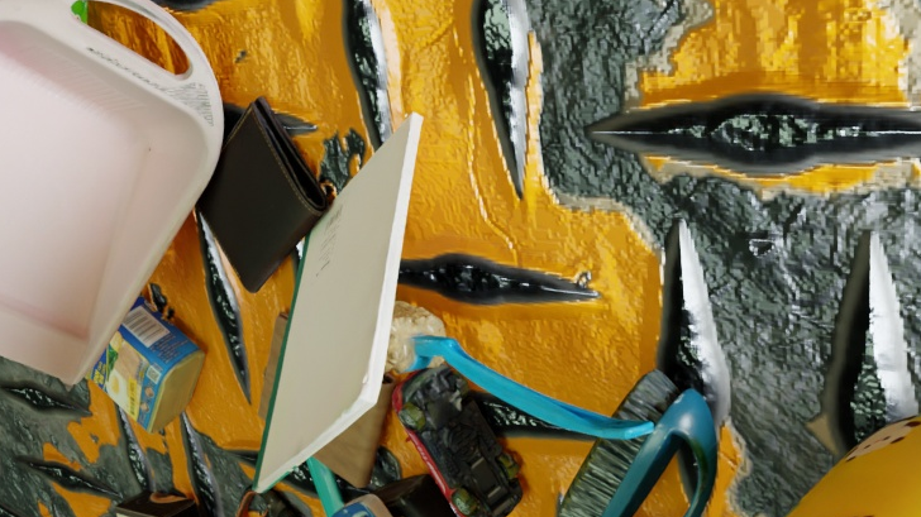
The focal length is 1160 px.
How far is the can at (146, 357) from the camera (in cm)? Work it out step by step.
Endpoints: (111, 338), (188, 402)
True span ≈ 8.7 cm
Span in pixels = √((188 - 111)² + (402 - 338)²) = 100 px
Depth = focal length × true span / span in pixels = 1160 × 8.7 / 100 = 100.9 cm
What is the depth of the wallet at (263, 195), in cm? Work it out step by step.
Endpoints: (263, 97), (250, 292)
True span ≈ 14.0 cm
Span in pixels = √((263 - 250)² + (292 - 97)²) = 195 px
Depth = focal length × true span / span in pixels = 1160 × 14.0 / 195 = 83.3 cm
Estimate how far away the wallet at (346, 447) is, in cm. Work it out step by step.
Endpoints: (281, 313), (364, 487)
True span ≈ 14.7 cm
Span in pixels = √((364 - 281)² + (487 - 313)²) = 193 px
Depth = focal length × true span / span in pixels = 1160 × 14.7 / 193 = 88.4 cm
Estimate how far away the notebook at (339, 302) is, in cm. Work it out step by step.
Endpoints: (415, 114), (258, 491)
True span ≈ 25.3 cm
Span in pixels = √((415 - 258)² + (491 - 114)²) = 408 px
Depth = focal length × true span / span in pixels = 1160 × 25.3 / 408 = 71.9 cm
